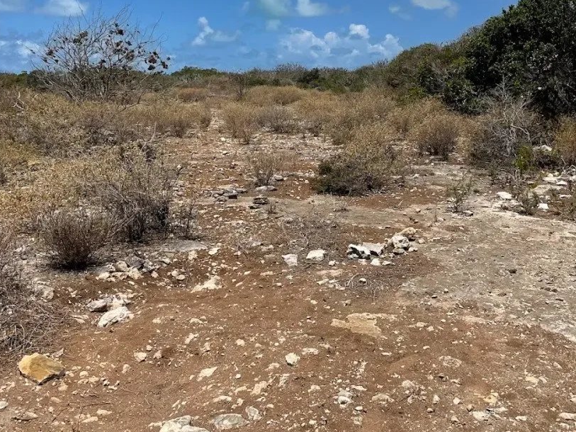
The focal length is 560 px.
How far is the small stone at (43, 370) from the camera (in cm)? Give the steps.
Endpoints: (17, 368), (63, 368)
Real span ≈ 28.0 cm
Span in pixels = 63 − 17 = 46 px
Depth = focal length × real span ÷ span in pixels = 560 × 28.0 ÷ 46 = 340.9 cm
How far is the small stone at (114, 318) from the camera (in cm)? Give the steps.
Endpoints: (97, 323), (131, 314)
Real span ≈ 26.3 cm
Span in pixels = √((131 − 97)² + (323 − 314)²) = 35 px
Depth = focal length × real span ÷ span in pixels = 560 × 26.3 ÷ 35 = 420.8 cm
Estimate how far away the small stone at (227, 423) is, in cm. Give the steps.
Endpoints: (212, 423), (245, 419)
Real span ≈ 17.9 cm
Span in pixels = √((245 − 212)² + (423 − 419)²) = 33 px
Depth = focal length × real span ÷ span in pixels = 560 × 17.9 ÷ 33 = 303.8 cm
